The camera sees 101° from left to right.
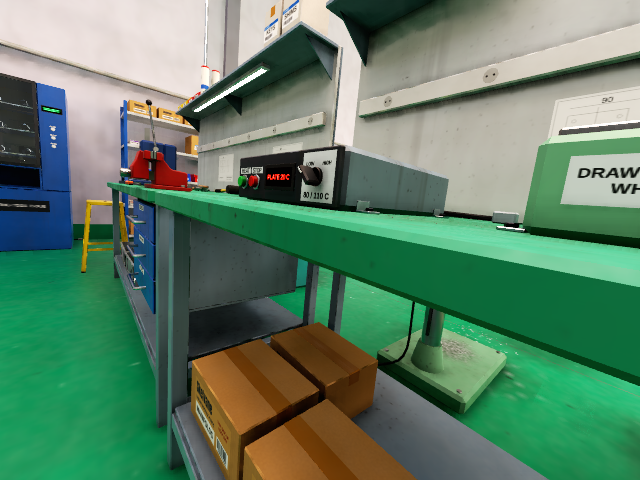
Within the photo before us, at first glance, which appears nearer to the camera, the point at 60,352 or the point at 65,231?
the point at 60,352

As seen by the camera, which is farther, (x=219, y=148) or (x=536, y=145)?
(x=219, y=148)

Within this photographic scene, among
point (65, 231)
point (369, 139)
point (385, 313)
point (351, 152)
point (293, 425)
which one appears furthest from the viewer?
point (65, 231)

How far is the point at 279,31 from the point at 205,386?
141.8 centimetres

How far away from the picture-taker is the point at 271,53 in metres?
1.26

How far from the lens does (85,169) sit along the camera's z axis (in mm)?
3622

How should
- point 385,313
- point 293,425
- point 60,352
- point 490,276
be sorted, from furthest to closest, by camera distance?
point 385,313 → point 60,352 → point 293,425 → point 490,276

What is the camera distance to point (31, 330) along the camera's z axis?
145.9 centimetres

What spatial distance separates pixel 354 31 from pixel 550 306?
119.9 centimetres

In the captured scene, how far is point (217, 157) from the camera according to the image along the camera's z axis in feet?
7.46

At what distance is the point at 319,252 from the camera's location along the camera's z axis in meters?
0.21

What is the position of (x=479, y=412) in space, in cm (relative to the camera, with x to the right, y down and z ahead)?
(70.2, 75.9, 116.4)

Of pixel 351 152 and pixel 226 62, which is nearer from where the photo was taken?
pixel 351 152

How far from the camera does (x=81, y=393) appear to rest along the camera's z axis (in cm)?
106.4

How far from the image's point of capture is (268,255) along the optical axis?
1174mm

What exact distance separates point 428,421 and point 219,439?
1.997ft

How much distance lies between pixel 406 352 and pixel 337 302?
58.3 centimetres

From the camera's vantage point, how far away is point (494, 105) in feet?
2.41

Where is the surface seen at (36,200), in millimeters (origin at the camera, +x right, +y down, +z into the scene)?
(-3129, -436, 2921)

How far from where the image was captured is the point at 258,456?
0.49 meters

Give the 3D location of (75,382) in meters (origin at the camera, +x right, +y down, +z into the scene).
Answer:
(-1.034, 0.602, 1.118)

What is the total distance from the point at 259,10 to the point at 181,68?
6.263 ft

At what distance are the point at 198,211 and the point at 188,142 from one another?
4.29 meters
